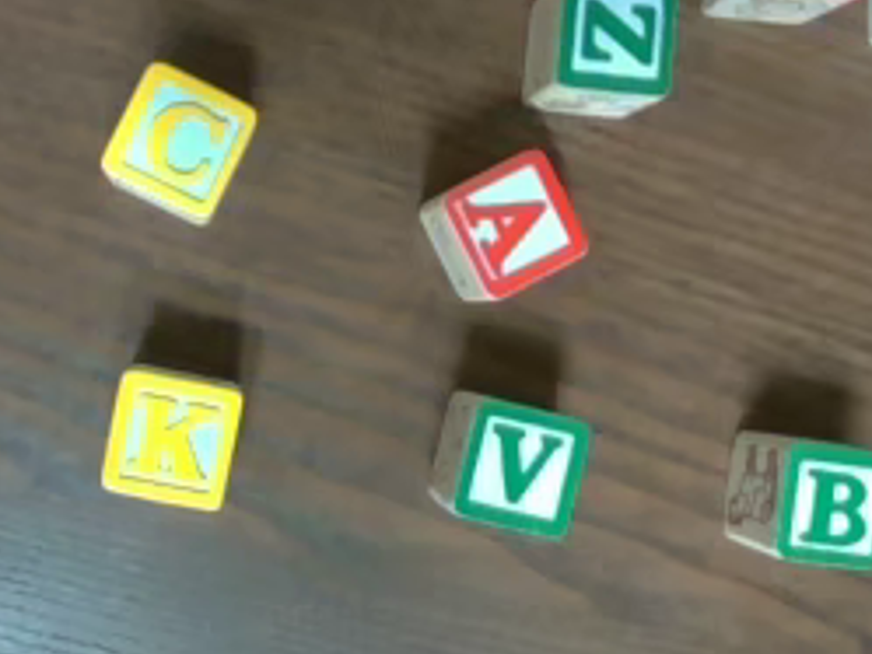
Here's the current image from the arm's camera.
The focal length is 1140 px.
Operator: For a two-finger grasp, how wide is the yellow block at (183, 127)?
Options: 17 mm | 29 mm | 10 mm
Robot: 29 mm
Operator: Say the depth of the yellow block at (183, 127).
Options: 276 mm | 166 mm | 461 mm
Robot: 276 mm
